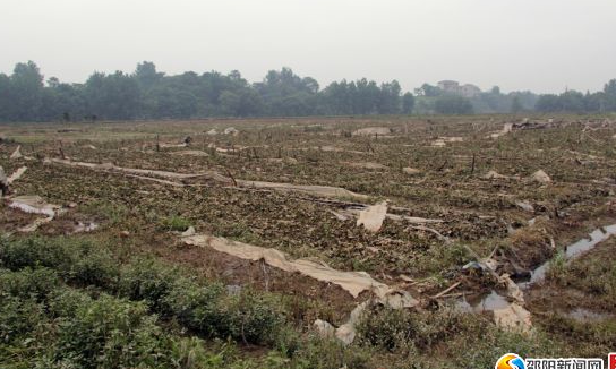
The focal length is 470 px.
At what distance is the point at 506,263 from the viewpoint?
27.8ft

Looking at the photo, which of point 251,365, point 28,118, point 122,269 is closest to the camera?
point 251,365

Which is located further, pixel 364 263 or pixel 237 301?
pixel 364 263

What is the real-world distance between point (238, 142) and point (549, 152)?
62.1ft

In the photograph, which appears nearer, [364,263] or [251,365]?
[251,365]

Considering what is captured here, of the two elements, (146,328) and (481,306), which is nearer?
(146,328)

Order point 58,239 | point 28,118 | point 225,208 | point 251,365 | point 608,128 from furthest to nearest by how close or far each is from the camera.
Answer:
point 28,118, point 608,128, point 225,208, point 58,239, point 251,365

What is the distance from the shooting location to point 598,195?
45.0 feet

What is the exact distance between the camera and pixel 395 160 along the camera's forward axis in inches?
837

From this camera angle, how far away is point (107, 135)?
40.3 metres

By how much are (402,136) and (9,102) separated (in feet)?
187

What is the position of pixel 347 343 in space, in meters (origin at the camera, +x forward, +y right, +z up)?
(5.66, 0.47, -1.91)

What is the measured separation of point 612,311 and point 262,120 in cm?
6158

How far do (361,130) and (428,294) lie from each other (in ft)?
108

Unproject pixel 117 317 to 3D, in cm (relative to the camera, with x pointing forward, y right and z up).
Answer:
(495, -197, -137)

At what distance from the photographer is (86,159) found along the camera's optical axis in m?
22.8

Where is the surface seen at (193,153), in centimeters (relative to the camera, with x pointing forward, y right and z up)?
(2507, -606, 165)

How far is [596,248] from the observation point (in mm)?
9489

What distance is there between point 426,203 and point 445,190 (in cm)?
157

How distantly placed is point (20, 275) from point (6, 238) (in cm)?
240

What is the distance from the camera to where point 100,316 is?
16.2 feet

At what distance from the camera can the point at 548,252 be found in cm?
920

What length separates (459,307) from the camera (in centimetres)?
697
